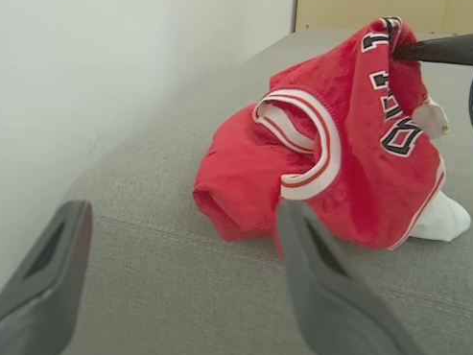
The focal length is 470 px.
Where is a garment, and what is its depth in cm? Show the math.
Pixel: (328, 145)
Endpoints: (195, 183), (445, 121)
Size in pixels = sqrt((445 - 195)^2 + (183 - 121)^2) = 258 px
Physical size ≈ 20.4 cm
Depth = focal length * physical size / size in pixels = 470 * 20.4 / 258 = 37.2 cm
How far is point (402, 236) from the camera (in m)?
0.346
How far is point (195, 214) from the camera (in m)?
0.451
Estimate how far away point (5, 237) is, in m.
0.764
